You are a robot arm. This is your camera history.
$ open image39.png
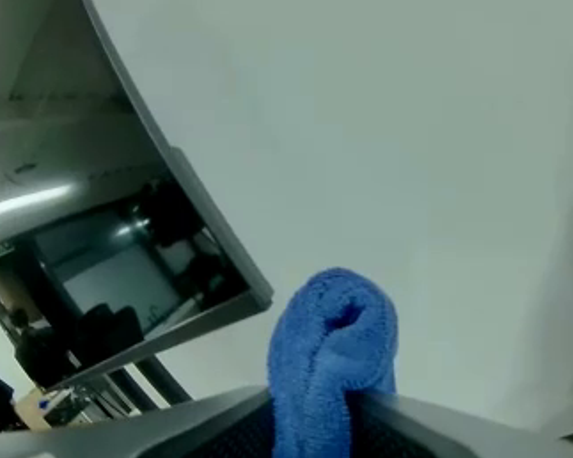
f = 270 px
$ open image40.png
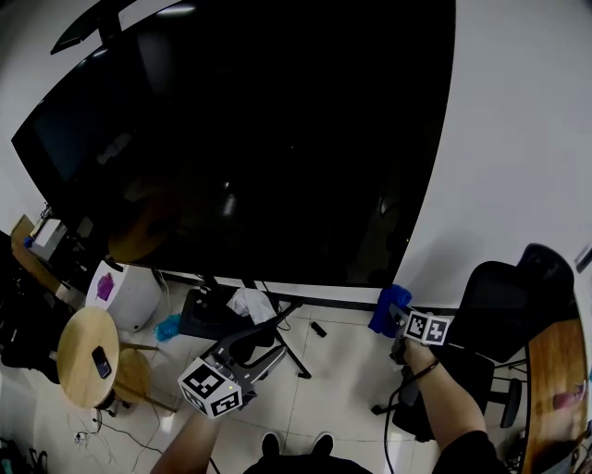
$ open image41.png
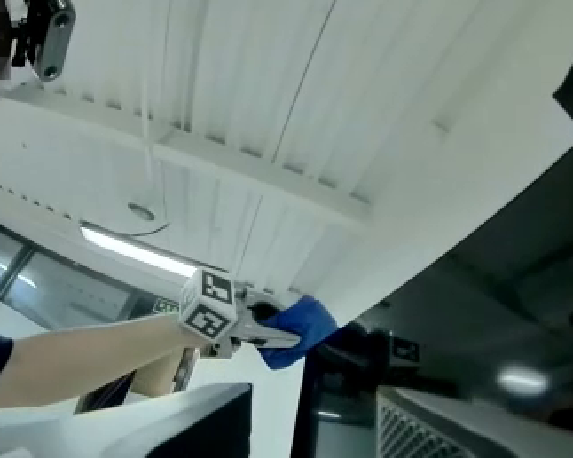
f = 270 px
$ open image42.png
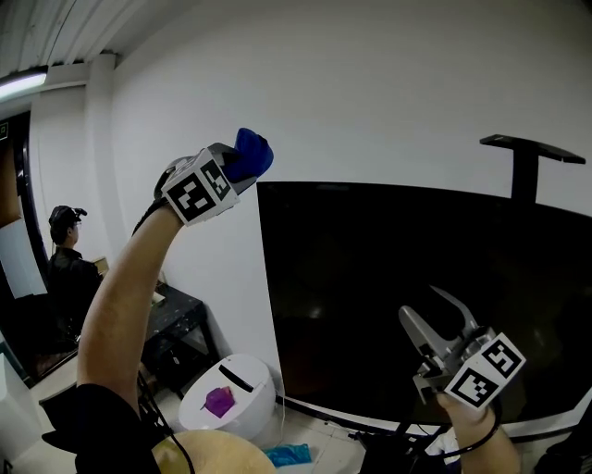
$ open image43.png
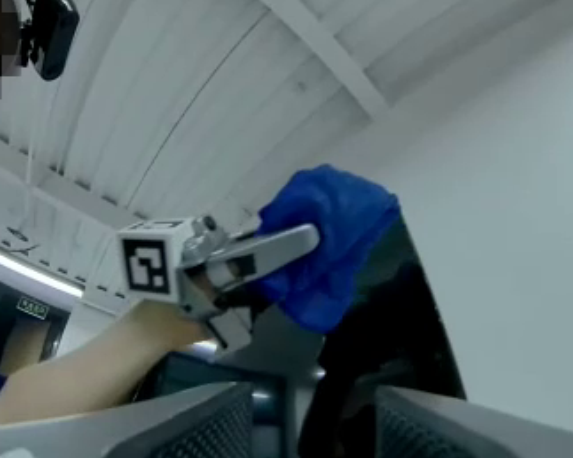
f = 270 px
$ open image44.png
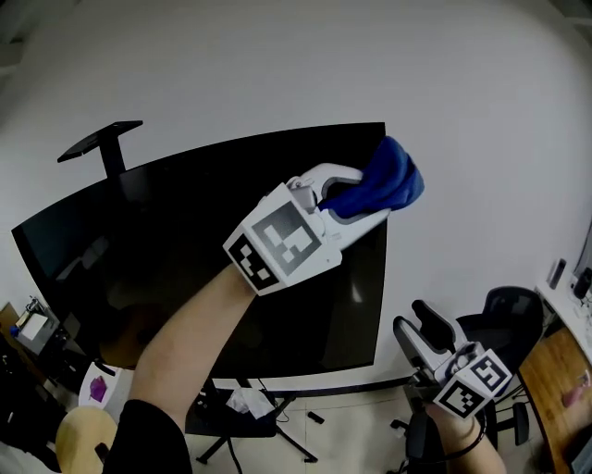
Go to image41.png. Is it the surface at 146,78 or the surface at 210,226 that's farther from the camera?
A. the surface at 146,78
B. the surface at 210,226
B
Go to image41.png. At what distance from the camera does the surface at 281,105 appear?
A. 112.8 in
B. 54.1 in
B
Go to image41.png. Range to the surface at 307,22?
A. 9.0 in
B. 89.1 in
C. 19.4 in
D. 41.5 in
D
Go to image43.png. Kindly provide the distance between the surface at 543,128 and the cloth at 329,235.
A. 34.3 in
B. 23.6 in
A
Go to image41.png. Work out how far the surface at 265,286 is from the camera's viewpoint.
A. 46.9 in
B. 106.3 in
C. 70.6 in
B
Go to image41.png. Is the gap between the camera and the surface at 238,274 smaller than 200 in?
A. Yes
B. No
A
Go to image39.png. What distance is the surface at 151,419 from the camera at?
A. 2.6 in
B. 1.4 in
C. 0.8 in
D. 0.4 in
A
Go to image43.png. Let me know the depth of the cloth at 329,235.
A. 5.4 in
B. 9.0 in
B
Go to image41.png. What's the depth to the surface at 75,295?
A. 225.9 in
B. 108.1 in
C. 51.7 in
B
